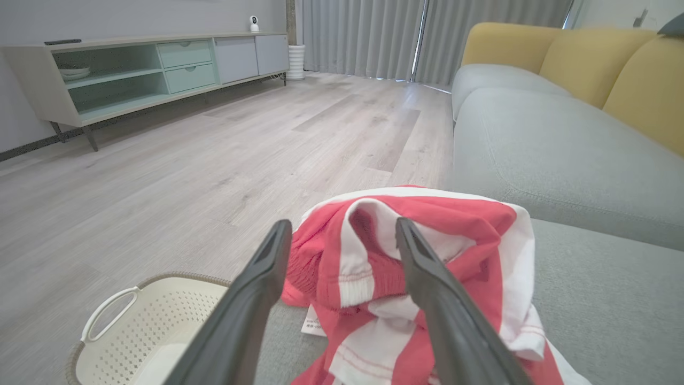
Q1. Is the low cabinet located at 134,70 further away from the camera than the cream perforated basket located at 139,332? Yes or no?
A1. yes

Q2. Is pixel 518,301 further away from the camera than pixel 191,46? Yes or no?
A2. no

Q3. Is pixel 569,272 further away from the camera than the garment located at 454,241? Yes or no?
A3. yes

